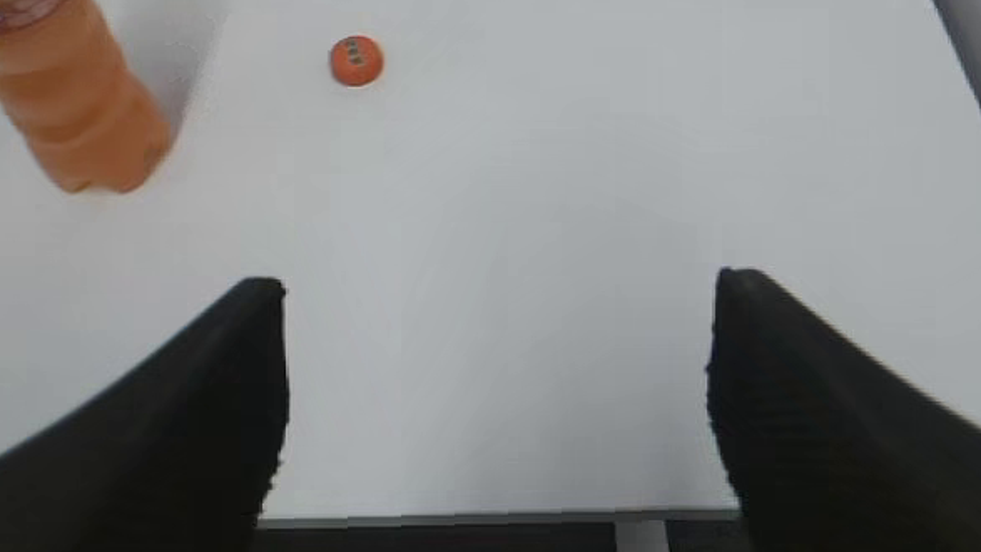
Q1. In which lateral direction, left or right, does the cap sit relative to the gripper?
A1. Left

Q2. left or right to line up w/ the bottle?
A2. Left

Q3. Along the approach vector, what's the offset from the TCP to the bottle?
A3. 25.4 centimeters

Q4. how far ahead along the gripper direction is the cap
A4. 34.9 centimeters

